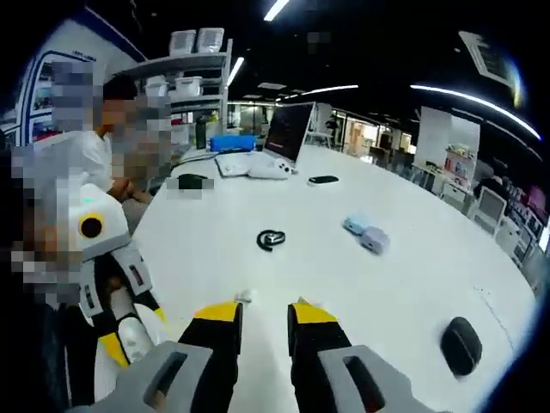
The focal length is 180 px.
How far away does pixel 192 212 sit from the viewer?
0.339 m

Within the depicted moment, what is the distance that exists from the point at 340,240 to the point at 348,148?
5.920 metres

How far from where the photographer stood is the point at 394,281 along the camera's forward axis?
0.198m

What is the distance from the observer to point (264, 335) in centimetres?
14.4

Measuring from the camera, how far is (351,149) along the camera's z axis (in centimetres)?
510.8

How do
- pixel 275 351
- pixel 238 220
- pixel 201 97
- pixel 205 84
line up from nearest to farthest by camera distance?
1. pixel 275 351
2. pixel 238 220
3. pixel 201 97
4. pixel 205 84

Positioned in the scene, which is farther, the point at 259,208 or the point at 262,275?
the point at 259,208

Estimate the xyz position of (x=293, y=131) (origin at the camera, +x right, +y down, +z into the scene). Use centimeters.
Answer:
(9.1, -31.4, 60.1)

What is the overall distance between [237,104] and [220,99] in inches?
173.40

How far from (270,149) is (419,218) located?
2.158 feet

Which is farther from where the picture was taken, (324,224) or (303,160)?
(303,160)

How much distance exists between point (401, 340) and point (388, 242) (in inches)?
6.58

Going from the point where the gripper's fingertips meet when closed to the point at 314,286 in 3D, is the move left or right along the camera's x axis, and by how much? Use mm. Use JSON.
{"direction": "right", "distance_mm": 43}

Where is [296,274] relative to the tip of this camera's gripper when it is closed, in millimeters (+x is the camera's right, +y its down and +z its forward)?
(23, 14, 89)

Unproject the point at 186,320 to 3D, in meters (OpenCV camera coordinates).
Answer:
(-0.082, 0.102, 0.147)

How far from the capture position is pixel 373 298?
0.178m

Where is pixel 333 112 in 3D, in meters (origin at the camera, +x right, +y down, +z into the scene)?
(2.159, -3.526, 5.043)

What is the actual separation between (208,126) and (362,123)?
5.129 meters

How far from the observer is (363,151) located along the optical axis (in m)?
4.912

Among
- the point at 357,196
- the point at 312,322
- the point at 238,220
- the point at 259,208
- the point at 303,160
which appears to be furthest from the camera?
the point at 303,160

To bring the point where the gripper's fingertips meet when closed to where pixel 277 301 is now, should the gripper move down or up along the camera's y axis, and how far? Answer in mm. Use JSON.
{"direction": "down", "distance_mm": 34}

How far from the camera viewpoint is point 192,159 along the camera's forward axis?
767 mm

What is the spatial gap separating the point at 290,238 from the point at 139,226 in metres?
0.277

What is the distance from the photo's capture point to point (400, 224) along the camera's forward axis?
1.128 feet

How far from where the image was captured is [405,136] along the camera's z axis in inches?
151.54

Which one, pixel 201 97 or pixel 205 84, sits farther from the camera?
pixel 205 84

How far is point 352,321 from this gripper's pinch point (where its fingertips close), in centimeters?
9.8
